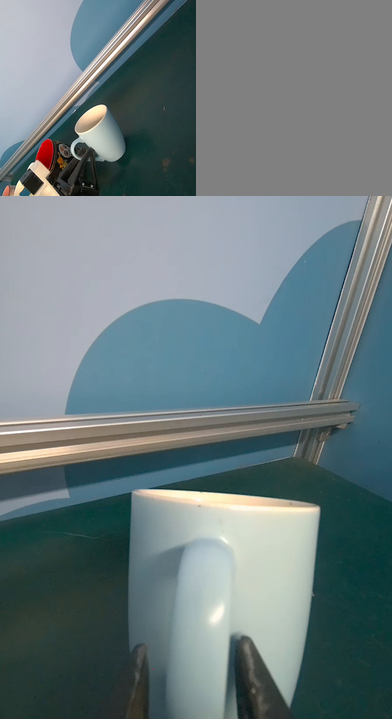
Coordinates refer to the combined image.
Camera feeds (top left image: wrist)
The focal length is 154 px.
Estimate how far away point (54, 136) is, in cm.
65.3
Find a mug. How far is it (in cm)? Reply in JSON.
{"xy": [101, 135], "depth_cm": 29.2}
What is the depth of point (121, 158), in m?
0.36
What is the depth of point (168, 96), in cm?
31.8
